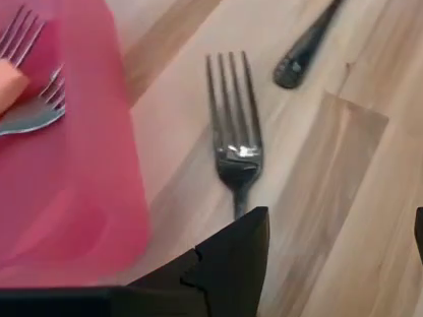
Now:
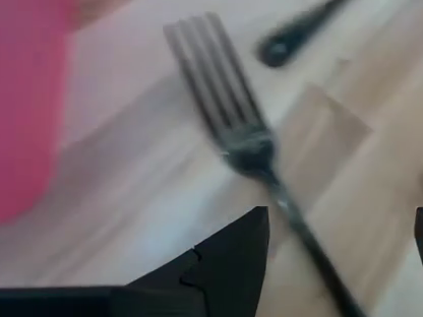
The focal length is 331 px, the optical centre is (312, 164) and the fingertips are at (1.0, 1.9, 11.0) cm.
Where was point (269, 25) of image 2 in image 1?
[280, 51]
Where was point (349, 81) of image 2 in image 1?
[359, 81]
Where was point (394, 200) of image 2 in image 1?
out of view
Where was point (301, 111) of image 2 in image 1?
[325, 119]
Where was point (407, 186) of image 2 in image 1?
out of view
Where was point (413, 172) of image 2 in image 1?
out of view
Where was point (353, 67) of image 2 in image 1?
[359, 67]
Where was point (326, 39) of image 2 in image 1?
[330, 48]
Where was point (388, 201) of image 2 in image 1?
[419, 176]
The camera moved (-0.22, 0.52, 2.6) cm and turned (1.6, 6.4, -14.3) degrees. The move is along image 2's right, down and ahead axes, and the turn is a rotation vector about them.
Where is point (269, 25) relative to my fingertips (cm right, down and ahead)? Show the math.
Match in image 1: (280, 51)
Lens distortion: small
Without the rotation = (280, 51) rotated by (-1.6, -6.4, 14.3) degrees = (271, 51)
Disparity in y = 51 - 25 = 26 px
Pixels from centre = 51 - 164 = -113 px
Depth = (focal length * move down - pixels from centre * move ahead) / disparity = (331 * 0.52 - (-113) * 2.6) / 26 = (172.12 - (-293.8)) / 26 = 465.92 / 26 = 17.9 cm
Right of the camera = (x - centre x) * depth / focal length = (269 - 312) * 17.9 / 331 = -2.3 cm
Down from the camera = (y - centre y) * depth / focal length = (25 - 164) * 17.9 / 331 = -7.5 cm
Offset = (right, down, depth) - fingertips = (-2.3, -7.5, 17.9) - (1.0, 1.9, 11.0) = (-3.3, -9.4, 6.9) cm
Between the fingers? no
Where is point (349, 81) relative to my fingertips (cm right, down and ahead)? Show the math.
Match in image 1: (359, 81)
Lens distortion: small
Without the rotation = (359, 81) rotated by (-1.6, -6.4, 14.3) degrees = (339, 101)
Disparity in y = 101 - 81 = 20 px
Pixels from centre = 101 - 164 = -63 px
Depth = (focal length * move down - pixels from centre * move ahead) / disparity = (331 * 0.52 - (-63) * 2.6) / 20 = (172.12 - (-163.8)) / 20 = 335.92 / 20 = 16.8 cm
Right of the camera = (x - centre x) * depth / focal length = (349 - 312) * 16.8 / 331 = 1.9 cm
Down from the camera = (y - centre y) * depth / focal length = (81 - 164) * 16.8 / 331 = -4.2 cm
Offset = (right, down, depth) - fingertips = (1.9, -4.2, 16.8) - (1.0, 1.9, 11.0) = (0.9, -6.1, 5.8) cm
Between the fingers? no
